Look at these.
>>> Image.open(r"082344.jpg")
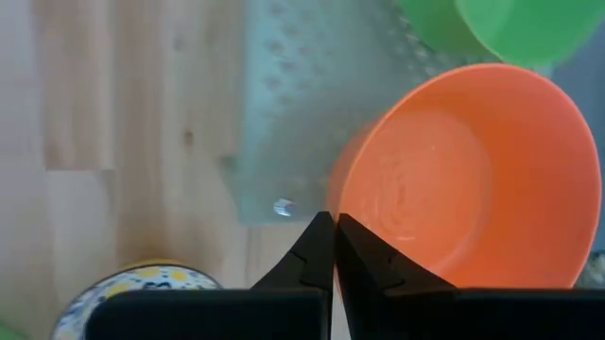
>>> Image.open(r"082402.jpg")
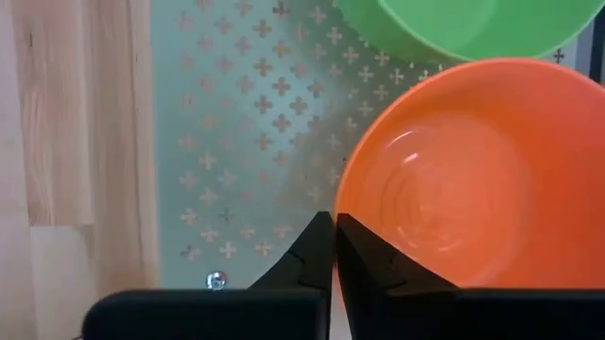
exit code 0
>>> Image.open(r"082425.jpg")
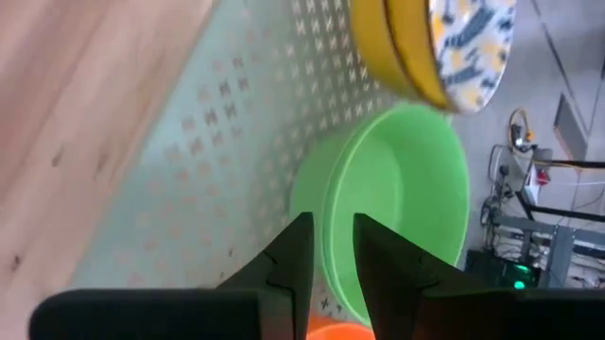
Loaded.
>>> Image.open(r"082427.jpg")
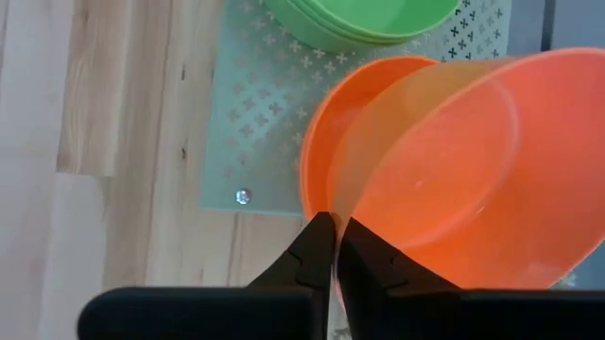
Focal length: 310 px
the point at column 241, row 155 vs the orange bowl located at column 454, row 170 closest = The orange bowl located at column 454, row 170.
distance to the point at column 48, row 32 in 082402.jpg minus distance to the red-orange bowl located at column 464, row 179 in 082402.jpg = 9.2 centimetres.
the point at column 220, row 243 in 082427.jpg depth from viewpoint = 31.0 centimetres.
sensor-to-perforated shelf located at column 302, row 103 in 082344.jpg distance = 15.7 centimetres.
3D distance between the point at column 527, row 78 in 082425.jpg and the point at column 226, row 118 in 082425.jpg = 372.5 centimetres.
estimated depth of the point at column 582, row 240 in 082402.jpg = 11.6 centimetres.
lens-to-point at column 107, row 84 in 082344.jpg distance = 23.5 centimetres.
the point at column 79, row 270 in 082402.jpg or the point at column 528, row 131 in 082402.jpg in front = The point at column 528, row 131 in 082402.jpg.
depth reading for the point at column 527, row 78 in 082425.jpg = 297.4 centimetres.
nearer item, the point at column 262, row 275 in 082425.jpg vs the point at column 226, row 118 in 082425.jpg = The point at column 262, row 275 in 082425.jpg.
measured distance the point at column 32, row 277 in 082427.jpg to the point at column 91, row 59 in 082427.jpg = 19.7 centimetres.
